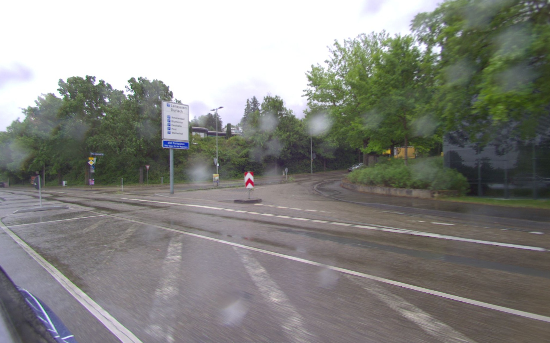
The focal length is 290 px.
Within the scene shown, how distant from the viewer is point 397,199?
50.8 ft

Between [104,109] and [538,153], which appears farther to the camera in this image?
[104,109]

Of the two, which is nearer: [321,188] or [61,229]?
[61,229]

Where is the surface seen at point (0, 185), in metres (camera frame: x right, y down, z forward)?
(-65.35, 3.65, 69.17)

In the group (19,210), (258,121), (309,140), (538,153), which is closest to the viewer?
(19,210)

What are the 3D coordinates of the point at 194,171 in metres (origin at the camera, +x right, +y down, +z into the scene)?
(-12.10, 0.10, 45.53)

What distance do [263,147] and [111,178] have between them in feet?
84.1

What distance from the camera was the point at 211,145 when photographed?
1894 inches

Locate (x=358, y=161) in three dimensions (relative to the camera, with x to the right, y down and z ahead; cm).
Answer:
(1911, -203, 6198)

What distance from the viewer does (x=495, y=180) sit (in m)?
17.6

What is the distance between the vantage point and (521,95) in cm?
837

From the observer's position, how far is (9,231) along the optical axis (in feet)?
26.6

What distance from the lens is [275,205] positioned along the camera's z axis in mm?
12620

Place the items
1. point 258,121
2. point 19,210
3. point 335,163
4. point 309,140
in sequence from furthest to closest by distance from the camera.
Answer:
1. point 335,163
2. point 309,140
3. point 258,121
4. point 19,210

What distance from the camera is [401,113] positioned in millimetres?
15759

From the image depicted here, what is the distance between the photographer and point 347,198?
53.4 feet

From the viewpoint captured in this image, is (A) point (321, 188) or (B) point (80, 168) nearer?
(A) point (321, 188)

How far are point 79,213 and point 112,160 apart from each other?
4423 cm

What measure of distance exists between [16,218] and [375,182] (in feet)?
57.2

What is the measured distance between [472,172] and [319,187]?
11.5 meters

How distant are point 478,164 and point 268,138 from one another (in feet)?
106

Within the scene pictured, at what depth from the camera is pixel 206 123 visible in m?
19.8

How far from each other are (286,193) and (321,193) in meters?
2.55
